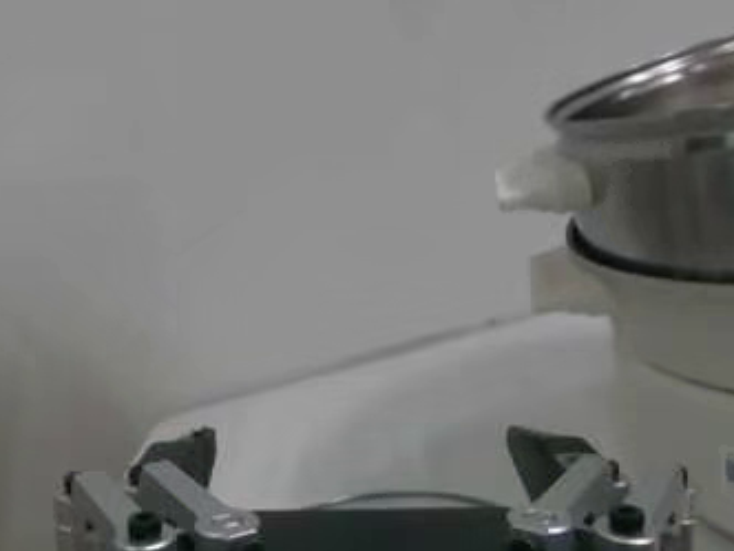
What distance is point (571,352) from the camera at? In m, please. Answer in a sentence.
The distance between the lens and point (571,352) is 0.626 m.
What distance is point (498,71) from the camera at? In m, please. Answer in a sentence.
The distance between the lens and point (498,71) is 0.664 m.
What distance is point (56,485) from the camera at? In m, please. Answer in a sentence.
The distance between the lens and point (56,485) is 0.793 m.
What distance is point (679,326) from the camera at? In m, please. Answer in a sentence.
The distance between the lens and point (679,326) is 0.335 m.
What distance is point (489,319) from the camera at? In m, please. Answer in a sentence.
The distance between the lens and point (489,319) is 0.734 m.
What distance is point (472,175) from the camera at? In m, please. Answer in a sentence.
The distance between the lens and point (472,175) is 0.691 m.
